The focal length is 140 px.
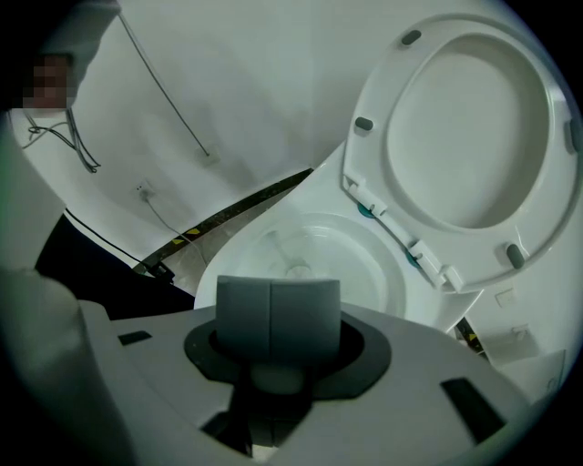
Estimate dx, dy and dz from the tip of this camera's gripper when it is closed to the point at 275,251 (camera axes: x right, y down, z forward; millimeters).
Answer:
(-31, -2, 230)

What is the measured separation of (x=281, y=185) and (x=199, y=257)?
2.229 ft

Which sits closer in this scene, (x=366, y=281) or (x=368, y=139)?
(x=368, y=139)

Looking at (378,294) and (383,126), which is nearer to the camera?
(383,126)

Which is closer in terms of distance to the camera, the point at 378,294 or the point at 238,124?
the point at 378,294

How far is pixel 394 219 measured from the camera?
231mm

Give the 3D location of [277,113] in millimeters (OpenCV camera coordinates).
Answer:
(-66, -575, 551)

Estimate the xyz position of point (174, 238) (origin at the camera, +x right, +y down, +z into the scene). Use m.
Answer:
(-0.660, 0.041, 0.646)

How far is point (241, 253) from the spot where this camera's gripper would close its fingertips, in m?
0.19

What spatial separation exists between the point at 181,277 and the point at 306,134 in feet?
3.62

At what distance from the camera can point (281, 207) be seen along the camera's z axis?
0.30 m

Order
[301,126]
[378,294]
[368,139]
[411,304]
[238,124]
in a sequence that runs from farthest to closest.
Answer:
1. [301,126]
2. [238,124]
3. [378,294]
4. [368,139]
5. [411,304]

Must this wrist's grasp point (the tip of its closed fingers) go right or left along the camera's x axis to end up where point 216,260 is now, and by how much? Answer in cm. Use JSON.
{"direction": "left", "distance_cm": 13.6}

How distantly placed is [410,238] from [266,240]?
0.30 m

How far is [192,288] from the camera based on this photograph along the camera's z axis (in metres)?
0.61

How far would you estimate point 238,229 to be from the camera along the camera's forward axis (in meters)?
0.79

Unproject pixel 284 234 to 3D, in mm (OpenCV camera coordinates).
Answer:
(-15, 8, 328)

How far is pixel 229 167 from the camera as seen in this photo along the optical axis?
0.61m

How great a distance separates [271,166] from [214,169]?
0.32 m

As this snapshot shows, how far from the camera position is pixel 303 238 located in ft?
1.14

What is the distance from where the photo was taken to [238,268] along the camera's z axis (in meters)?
0.28

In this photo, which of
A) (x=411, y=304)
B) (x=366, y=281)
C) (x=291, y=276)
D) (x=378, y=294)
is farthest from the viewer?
(x=291, y=276)

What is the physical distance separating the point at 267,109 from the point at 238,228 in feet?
2.14

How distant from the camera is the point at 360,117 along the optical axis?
0.20 metres

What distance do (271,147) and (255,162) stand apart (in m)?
0.12

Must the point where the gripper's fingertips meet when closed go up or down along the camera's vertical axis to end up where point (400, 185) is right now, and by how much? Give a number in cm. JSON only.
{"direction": "up", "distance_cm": 12.8}

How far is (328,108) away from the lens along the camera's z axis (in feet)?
1.87
